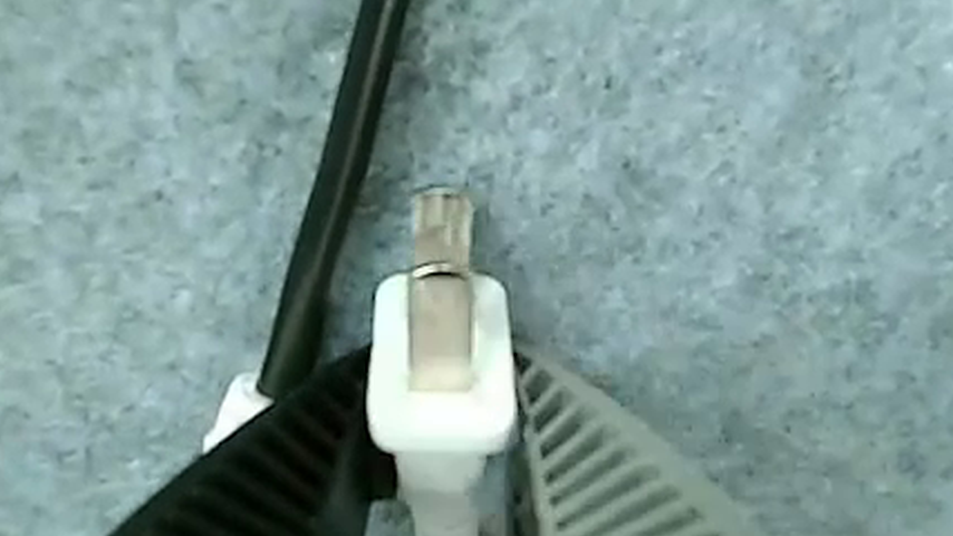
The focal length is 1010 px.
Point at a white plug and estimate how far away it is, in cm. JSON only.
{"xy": [440, 351], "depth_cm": 9.9}
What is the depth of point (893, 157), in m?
0.12
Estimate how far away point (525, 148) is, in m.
0.11
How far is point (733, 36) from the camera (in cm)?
10.5
